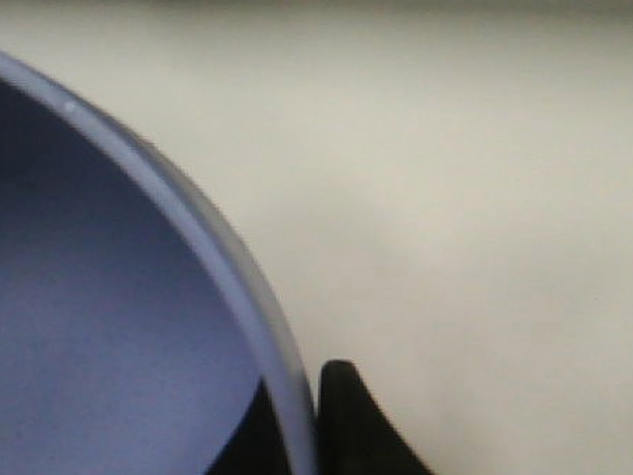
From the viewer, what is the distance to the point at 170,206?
11.8cm

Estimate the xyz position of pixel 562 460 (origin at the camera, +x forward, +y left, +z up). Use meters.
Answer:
(0.362, -0.128, -0.116)

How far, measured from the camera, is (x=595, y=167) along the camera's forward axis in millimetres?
310

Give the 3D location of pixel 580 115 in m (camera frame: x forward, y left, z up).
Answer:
(0.306, -0.117, 0.054)

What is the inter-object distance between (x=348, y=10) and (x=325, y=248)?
12.8 centimetres

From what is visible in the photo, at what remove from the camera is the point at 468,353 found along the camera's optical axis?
36.6cm

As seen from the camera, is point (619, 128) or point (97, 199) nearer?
point (97, 199)

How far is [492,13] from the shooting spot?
0.309m

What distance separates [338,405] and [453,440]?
31.4 cm

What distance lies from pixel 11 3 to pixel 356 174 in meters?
0.249

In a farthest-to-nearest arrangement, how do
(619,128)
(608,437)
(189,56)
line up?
(189,56) → (608,437) → (619,128)

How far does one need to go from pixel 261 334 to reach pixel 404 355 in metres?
0.275

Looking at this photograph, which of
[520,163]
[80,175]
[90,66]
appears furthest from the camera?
[90,66]

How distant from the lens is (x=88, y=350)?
148 mm

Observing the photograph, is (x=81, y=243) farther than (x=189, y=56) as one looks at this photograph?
No

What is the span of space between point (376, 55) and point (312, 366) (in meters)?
0.188

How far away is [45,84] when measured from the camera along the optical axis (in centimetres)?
11.4

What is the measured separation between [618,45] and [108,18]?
27.7 centimetres

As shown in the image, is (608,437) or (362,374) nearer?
(608,437)

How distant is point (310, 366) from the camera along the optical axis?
0.418m

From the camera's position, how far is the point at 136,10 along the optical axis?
392 millimetres

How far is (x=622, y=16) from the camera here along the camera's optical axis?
0.287 meters

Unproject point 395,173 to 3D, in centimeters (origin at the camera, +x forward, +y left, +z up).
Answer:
(35.3, -4.1, 3.3)
